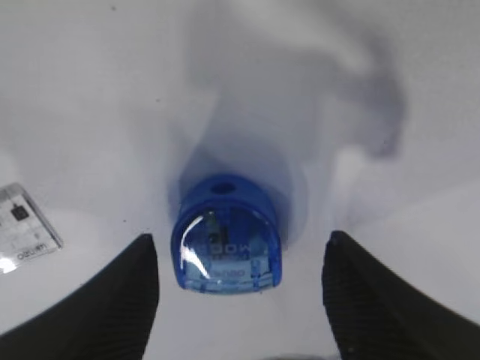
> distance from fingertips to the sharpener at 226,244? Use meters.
0.005 m
